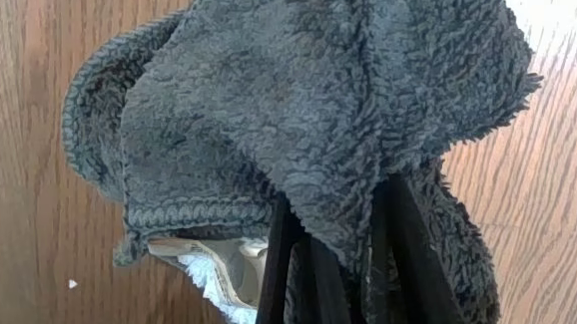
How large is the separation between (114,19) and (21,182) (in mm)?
149

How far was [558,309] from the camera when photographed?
52.9 cm

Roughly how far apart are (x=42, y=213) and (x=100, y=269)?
64mm

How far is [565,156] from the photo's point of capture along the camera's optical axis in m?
0.484

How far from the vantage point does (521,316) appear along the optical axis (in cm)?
53.2

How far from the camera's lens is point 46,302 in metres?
0.528

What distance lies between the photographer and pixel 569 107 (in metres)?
0.471

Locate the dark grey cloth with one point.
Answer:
[308,46]

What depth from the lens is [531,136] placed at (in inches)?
18.83

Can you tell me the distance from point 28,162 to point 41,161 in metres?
0.010

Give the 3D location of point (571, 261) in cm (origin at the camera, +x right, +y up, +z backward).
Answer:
(22.7, -8.0, -51.4)

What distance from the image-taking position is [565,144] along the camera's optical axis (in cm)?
48.1

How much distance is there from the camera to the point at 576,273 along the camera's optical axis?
1.698ft

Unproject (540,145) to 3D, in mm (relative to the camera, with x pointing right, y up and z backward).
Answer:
(186, 13, -481)
